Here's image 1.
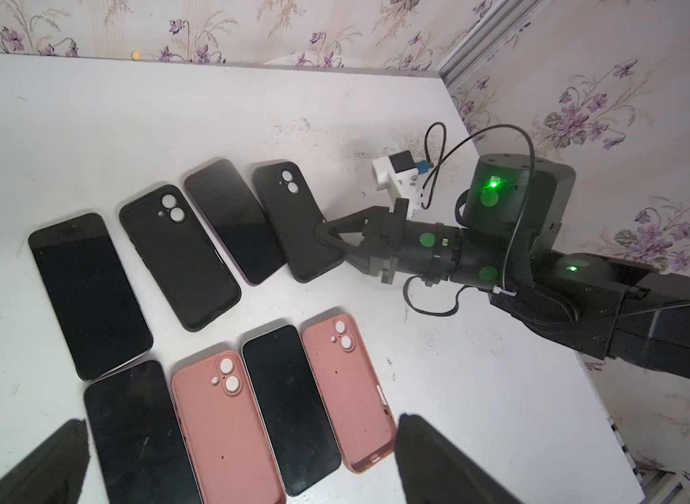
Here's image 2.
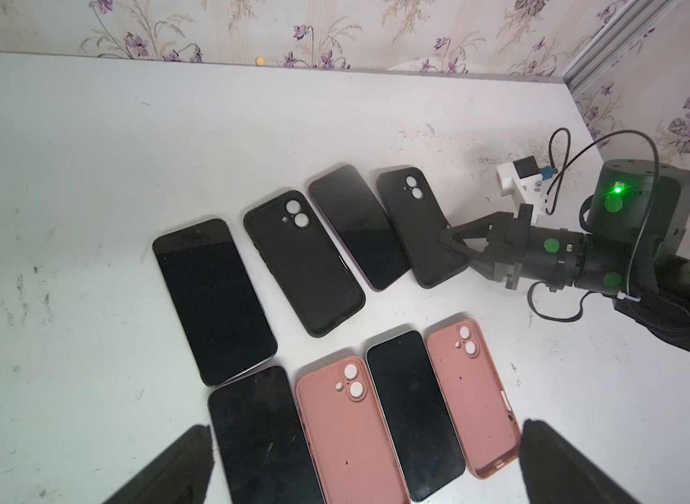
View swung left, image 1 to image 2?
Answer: yes
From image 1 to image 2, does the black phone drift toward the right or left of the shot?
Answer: right
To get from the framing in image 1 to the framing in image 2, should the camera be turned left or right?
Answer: left
